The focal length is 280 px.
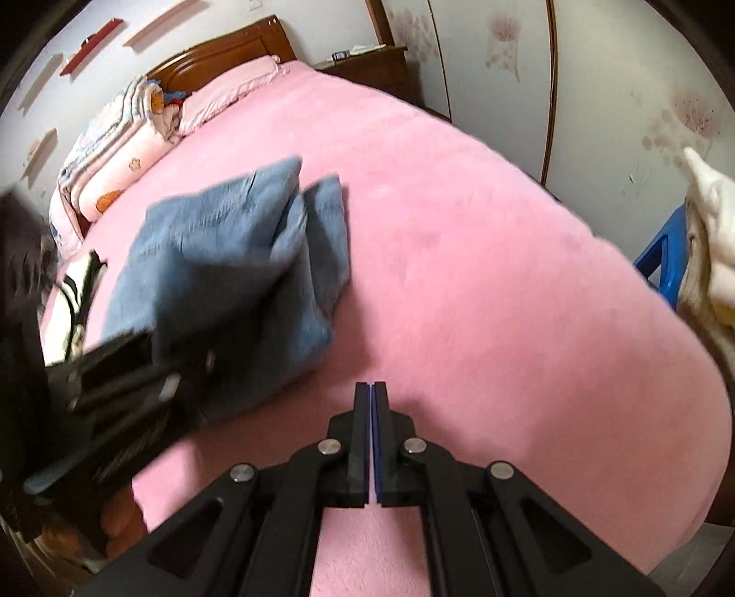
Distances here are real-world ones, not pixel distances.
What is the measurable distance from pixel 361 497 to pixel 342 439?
0.023 meters

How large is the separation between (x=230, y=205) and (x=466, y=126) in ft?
4.734

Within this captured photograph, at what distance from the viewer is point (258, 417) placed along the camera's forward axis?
0.165 meters

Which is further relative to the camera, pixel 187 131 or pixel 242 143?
pixel 187 131

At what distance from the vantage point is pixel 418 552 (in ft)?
0.346

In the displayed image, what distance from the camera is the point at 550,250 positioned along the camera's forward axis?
177 millimetres

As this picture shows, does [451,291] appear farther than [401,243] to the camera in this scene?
No

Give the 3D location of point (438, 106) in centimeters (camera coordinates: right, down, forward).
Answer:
(41.3, -124.4, 129.6)

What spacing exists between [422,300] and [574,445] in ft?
0.437

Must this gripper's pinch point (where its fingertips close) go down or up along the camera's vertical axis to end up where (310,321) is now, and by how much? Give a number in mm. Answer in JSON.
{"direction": "up", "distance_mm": 33}

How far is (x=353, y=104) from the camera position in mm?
433

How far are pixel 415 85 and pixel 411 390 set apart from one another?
1854 millimetres

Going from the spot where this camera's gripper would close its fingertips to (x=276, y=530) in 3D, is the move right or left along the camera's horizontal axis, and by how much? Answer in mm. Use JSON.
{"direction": "left", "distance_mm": 21}

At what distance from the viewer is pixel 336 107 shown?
0.448 metres

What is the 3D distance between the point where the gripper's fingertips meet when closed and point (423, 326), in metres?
0.063

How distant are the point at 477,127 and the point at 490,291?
1376mm

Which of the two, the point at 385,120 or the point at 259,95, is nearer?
the point at 385,120

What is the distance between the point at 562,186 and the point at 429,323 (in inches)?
41.35

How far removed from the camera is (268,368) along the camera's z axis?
0.491 feet

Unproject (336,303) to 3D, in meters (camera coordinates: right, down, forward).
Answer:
(-0.023, -0.008, 0.198)

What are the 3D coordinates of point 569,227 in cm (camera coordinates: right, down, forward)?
(16.9, -7.4, 18.4)

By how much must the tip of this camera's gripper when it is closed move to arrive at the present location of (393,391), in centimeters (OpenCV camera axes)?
(1.4, 0.7, 2.9)

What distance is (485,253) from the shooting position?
0.620ft

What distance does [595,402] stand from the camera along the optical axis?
119mm

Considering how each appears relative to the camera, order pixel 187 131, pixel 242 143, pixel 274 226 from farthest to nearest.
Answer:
pixel 187 131
pixel 242 143
pixel 274 226

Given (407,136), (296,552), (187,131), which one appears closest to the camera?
(296,552)

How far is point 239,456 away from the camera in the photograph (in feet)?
0.507
